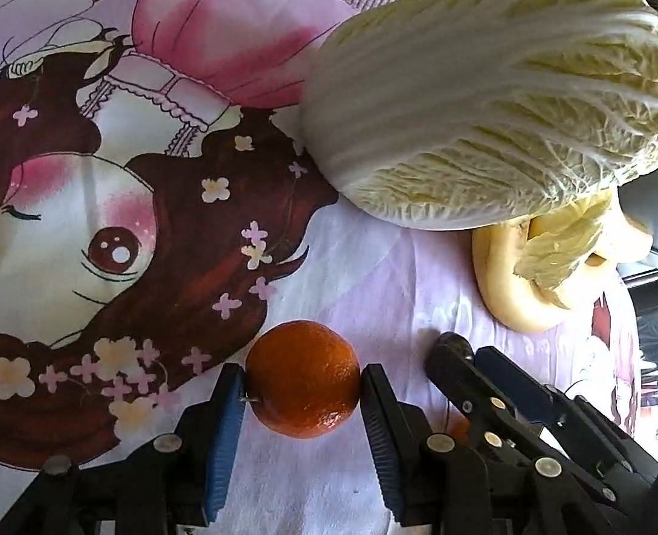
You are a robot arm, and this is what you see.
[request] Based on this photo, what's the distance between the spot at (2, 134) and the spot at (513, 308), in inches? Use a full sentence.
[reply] The real-world distance between the spot at (2, 134) and the spot at (513, 308) is approximately 11.5 inches.
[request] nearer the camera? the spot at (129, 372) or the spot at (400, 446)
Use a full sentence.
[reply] The nearer to the camera, of the spot at (129, 372) and the spot at (400, 446), is the spot at (400, 446).
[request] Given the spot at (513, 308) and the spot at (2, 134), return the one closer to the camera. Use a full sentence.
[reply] Comparing the spot at (513, 308) and the spot at (2, 134), the smaller distance from the camera belongs to the spot at (2, 134).
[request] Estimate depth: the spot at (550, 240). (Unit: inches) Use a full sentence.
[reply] From the viewpoint of this photo, the spot at (550, 240) is 5.6 inches away.
